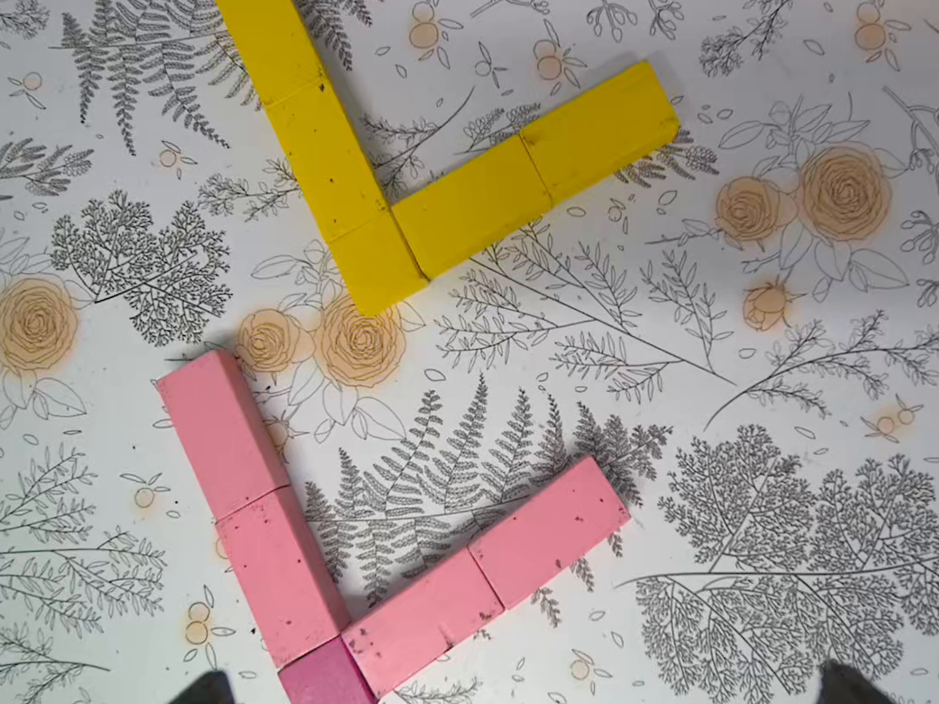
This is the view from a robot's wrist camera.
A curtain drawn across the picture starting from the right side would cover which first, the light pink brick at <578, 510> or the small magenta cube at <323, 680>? the light pink brick
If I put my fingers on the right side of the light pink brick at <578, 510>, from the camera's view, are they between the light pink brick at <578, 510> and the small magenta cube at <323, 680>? no
